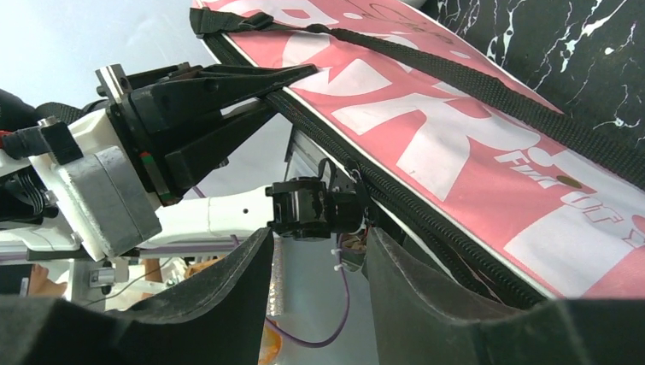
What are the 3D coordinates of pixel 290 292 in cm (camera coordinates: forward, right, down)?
(80.1, -6.9, 24.0)

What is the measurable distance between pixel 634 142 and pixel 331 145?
23.3 cm

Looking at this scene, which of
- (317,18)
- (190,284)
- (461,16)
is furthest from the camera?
(461,16)

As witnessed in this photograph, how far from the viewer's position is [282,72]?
0.776ft

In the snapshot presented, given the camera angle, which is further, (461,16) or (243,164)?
(243,164)

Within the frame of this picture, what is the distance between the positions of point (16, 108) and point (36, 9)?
1.555 feet

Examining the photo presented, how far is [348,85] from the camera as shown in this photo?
23.2 centimetres

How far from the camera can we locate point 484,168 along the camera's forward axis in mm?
179

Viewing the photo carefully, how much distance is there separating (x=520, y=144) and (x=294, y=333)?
695mm

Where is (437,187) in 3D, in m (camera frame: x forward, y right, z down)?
(0.170, 0.053, 0.002)

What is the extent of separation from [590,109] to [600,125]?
15mm

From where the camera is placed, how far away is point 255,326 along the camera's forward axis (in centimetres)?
10.5

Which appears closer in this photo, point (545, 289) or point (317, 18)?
point (545, 289)

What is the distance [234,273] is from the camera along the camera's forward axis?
0.094 meters

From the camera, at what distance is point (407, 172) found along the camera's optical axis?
0.177 m

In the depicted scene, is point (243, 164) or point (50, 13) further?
point (243, 164)

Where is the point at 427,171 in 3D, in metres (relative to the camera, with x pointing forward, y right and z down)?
(0.177, 0.050, -0.005)

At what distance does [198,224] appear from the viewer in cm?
48.6

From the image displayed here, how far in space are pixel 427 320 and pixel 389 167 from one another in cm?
12.3

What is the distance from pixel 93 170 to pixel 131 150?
5.3 cm

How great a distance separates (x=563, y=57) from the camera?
0.316m

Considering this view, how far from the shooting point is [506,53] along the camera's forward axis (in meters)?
0.366

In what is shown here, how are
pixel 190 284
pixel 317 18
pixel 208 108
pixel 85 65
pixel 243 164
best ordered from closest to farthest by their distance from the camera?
1. pixel 190 284
2. pixel 208 108
3. pixel 317 18
4. pixel 85 65
5. pixel 243 164
